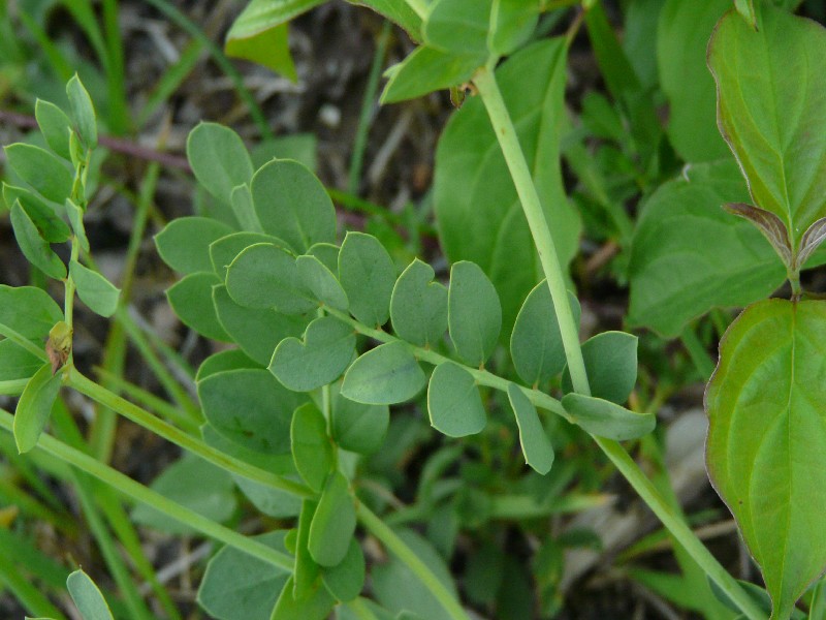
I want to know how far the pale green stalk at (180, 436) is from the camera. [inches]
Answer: 9.0 in
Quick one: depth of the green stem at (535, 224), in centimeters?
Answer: 21.8 cm
